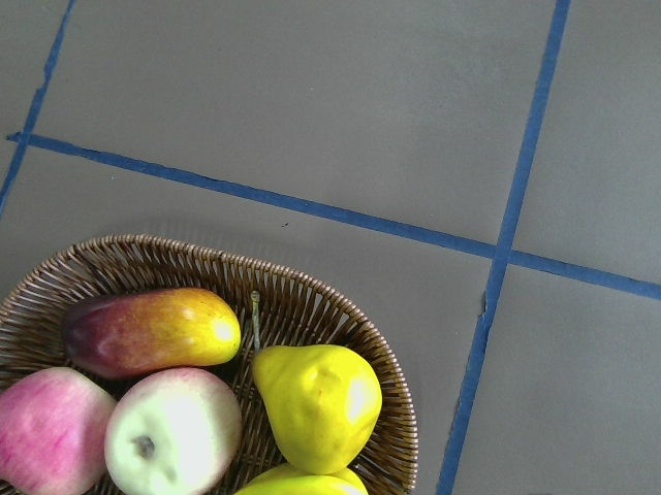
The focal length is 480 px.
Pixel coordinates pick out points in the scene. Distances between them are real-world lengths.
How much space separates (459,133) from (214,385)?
0.817 ft

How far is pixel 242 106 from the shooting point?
1.261 feet

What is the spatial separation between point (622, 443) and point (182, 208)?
1.169 ft

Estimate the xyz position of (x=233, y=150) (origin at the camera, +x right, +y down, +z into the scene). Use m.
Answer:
(-0.078, -0.076, 0.380)

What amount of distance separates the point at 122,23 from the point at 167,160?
134mm

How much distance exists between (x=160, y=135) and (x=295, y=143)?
0.372 ft

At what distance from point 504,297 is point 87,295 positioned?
30.6 centimetres

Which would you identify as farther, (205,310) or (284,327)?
(284,327)

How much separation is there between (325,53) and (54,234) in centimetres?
26.6

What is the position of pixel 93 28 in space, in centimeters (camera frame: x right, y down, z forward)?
(-20.7, -18.9, 41.3)

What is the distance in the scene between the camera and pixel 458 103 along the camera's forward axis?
14.21 inches

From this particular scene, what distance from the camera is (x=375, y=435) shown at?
31.9 cm

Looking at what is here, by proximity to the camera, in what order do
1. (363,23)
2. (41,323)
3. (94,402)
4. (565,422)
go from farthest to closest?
(363,23), (41,323), (565,422), (94,402)

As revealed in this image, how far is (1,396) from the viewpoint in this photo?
0.292m

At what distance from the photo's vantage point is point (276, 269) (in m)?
0.314

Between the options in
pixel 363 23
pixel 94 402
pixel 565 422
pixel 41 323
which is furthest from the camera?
pixel 363 23

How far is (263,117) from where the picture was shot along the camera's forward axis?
381 mm

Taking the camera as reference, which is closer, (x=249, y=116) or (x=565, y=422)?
(x=565, y=422)

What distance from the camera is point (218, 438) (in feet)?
0.946

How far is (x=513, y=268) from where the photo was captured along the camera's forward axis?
339 millimetres

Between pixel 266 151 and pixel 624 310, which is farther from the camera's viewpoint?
pixel 266 151

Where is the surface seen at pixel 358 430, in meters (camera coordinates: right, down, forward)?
(0.015, 0.105, 0.270)

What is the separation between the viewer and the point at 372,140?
36.6 centimetres
